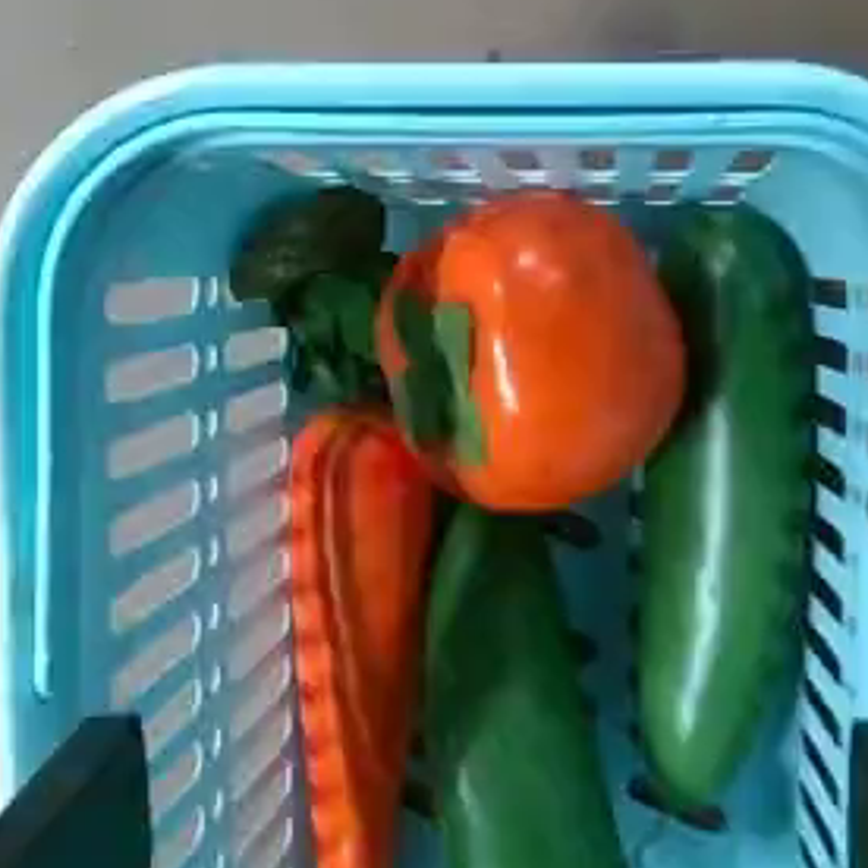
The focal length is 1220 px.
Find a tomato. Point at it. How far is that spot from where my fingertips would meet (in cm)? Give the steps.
Where the fingertips would meet: pixel (506, 734), depth ≈ 15.6 cm
Tomato: pixel (529, 347), depth ≈ 29.7 cm
Ahead = object depth - fingertip depth = 29.7 - 15.6 = 14.1 cm
Right of the fingertips ≈ -0.2 cm
Down from the fingertips ≈ -4.5 cm
Straight-line distance = √(ahead² + right² + down²) = √(14.1² + (-0.2)² + (-4.5)²) = 14.8 cm
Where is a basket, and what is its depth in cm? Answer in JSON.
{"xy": [51, 413], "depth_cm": 23.7}
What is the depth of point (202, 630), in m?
0.308
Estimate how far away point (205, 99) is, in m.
0.231
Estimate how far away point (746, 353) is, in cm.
33.9
